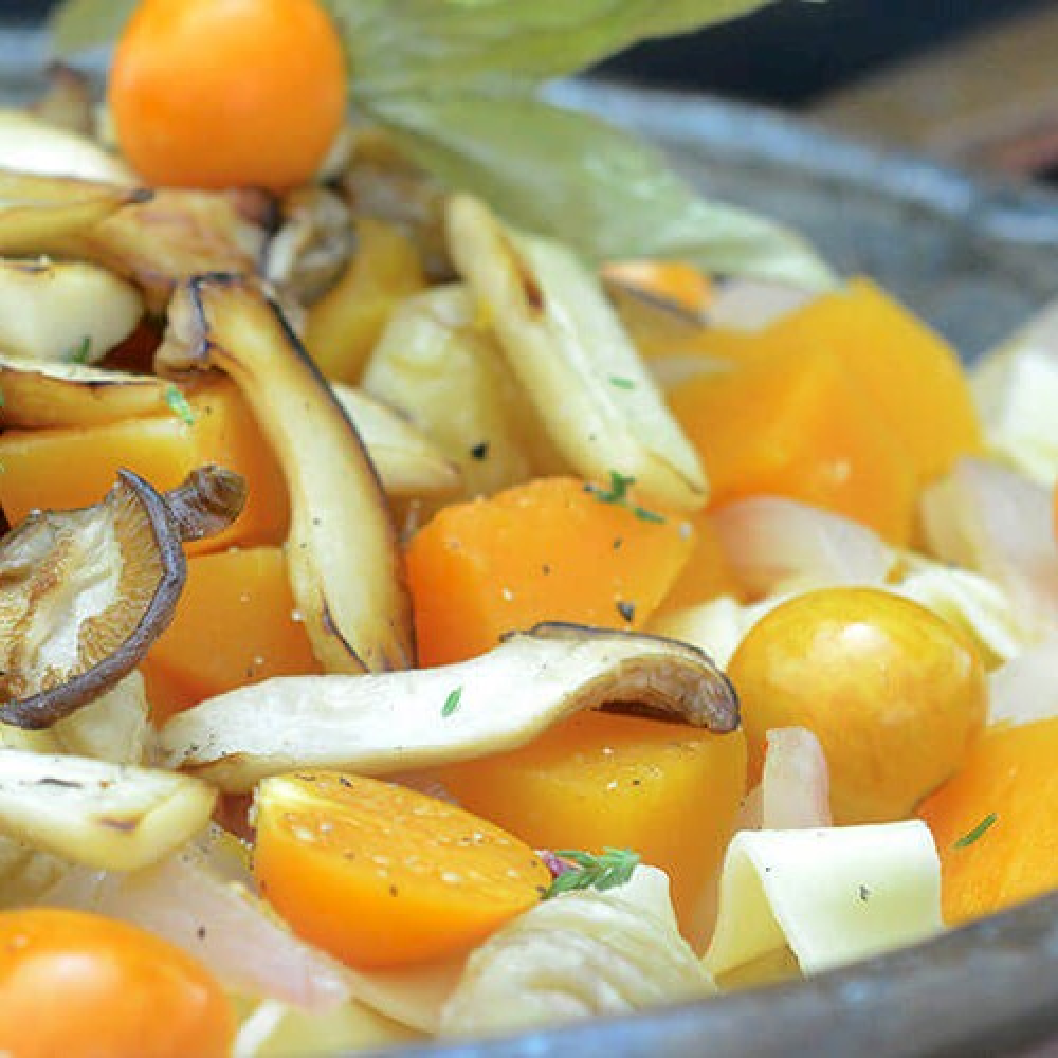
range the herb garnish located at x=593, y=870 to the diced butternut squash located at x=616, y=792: 1 cm
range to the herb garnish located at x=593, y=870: 18 cm
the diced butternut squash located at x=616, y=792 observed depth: 19 cm
